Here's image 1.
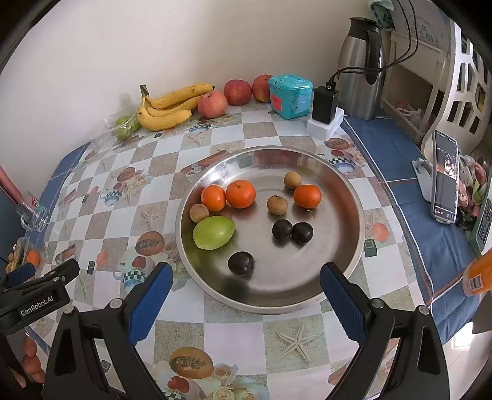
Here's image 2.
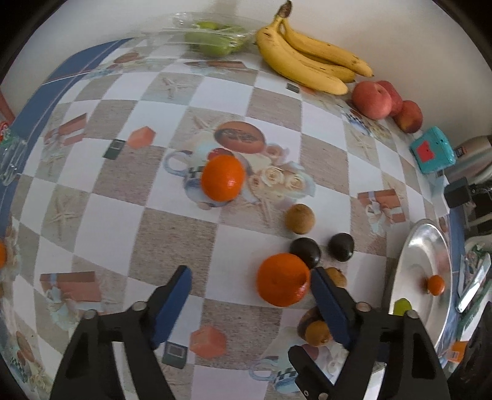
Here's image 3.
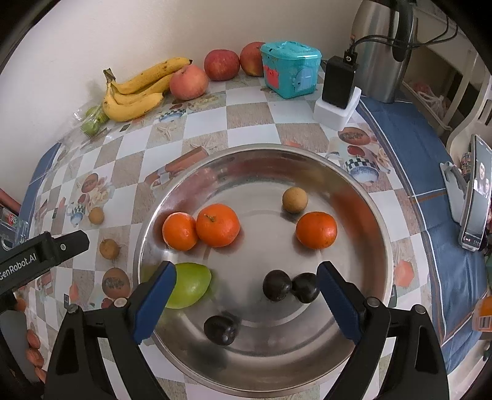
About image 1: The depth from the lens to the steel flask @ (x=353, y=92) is thirteen inches.
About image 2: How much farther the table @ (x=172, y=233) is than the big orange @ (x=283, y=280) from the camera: one inch.
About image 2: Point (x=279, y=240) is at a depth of six inches.
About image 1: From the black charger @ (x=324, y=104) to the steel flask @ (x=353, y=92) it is seven inches.
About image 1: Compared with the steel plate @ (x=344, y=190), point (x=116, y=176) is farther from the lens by five inches.
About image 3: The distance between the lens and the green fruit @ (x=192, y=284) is six inches.
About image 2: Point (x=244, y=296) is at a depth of six inches.
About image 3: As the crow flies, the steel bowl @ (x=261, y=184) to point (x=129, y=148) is nine inches.
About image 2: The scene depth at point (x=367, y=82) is eight inches.
